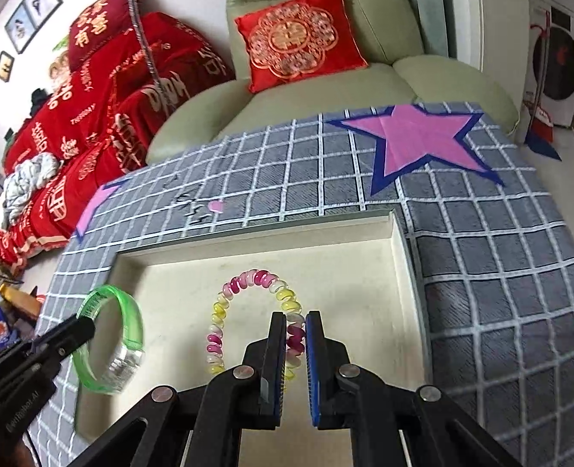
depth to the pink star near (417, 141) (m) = 0.28
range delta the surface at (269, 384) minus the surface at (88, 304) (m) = -0.09
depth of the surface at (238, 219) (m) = 0.28
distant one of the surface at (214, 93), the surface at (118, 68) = surface at (118, 68)
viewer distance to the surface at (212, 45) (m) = 1.24
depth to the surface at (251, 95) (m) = 0.83
